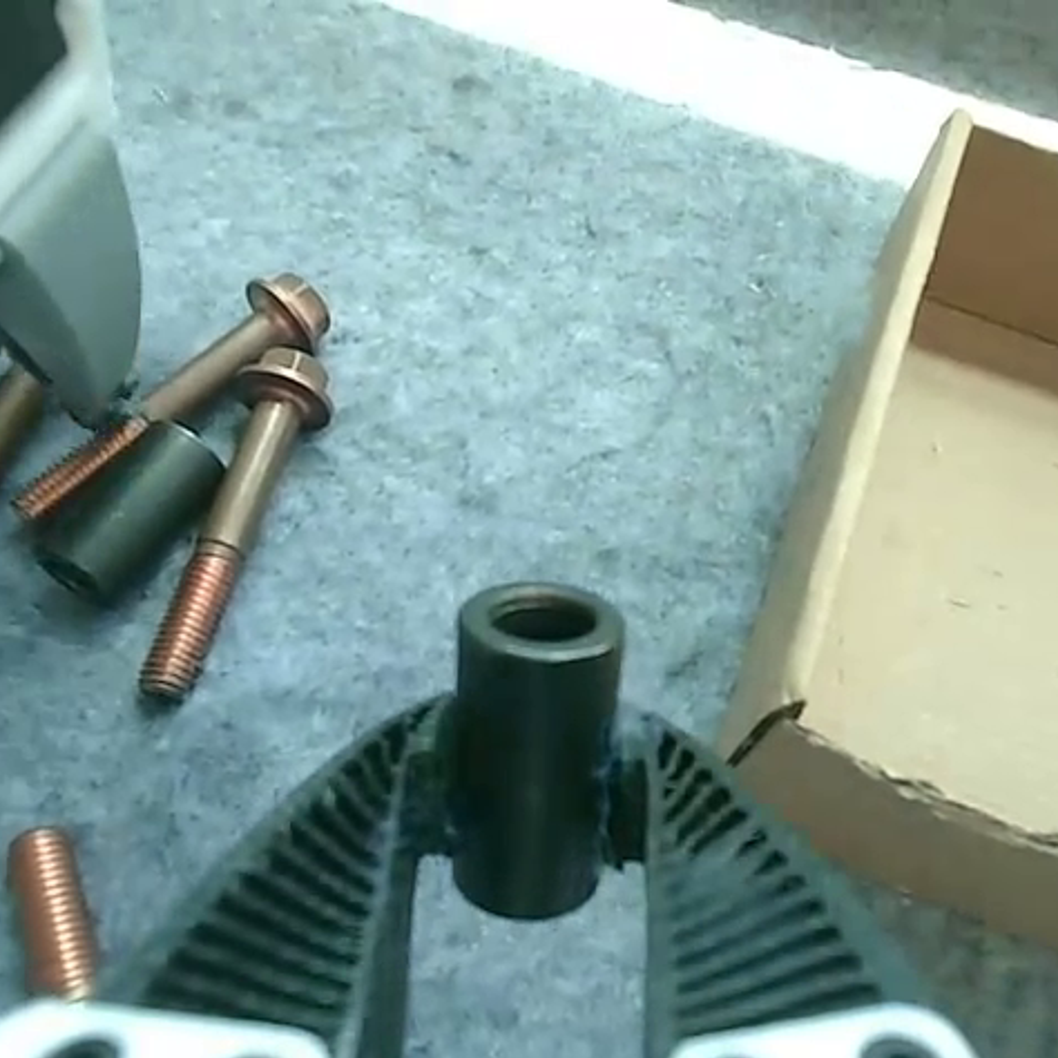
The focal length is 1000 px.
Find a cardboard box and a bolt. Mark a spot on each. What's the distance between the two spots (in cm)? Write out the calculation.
Cardboard box: pixel (1003, 697), depth ≈ 20.4 cm
Bolt: pixel (284, 389), depth ≈ 20.6 cm
Difference in the image plane ≈ 15.9 cm
Depth difference = 20.6 − 20.4 = 0.2 cm
Straight-line distance = √(difference in the image plane² + depth difference²) = √(15.9² + 0.2²) = 15.9 cm
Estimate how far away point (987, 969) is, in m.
0.177
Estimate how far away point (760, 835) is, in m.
0.099
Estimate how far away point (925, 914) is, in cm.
18.0
